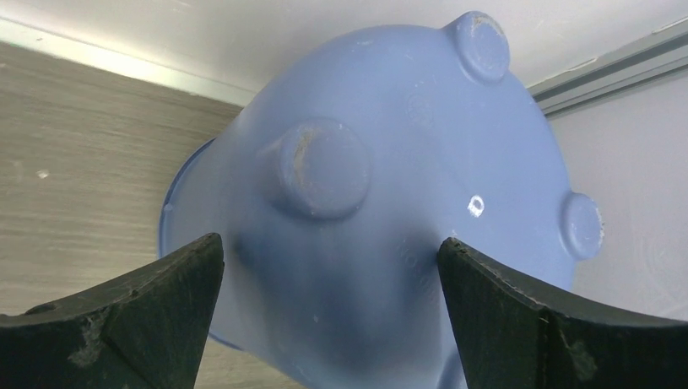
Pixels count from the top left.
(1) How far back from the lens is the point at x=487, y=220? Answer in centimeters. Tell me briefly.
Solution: The range from the camera to the point at x=487, y=220 is 16.0 centimeters.
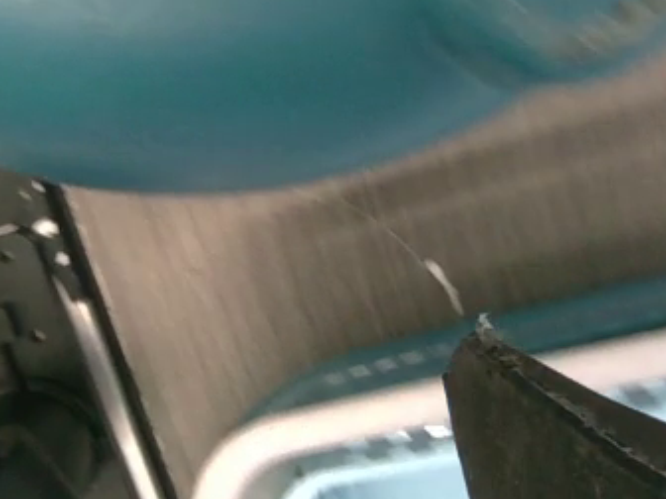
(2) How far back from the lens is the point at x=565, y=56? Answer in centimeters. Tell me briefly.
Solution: The range from the camera to the point at x=565, y=56 is 10.3 centimeters.
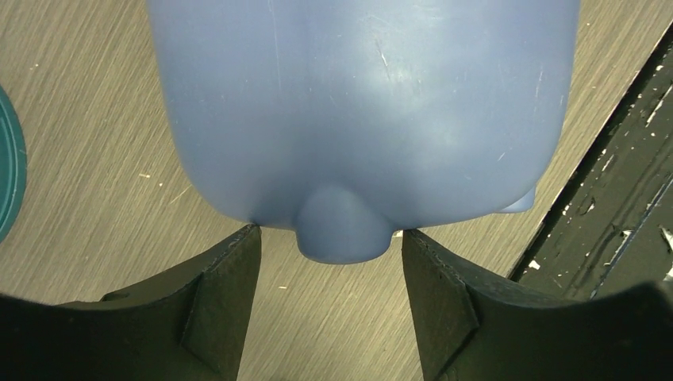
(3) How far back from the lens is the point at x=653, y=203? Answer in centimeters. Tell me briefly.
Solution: The range from the camera to the point at x=653, y=203 is 29.2 centimeters.
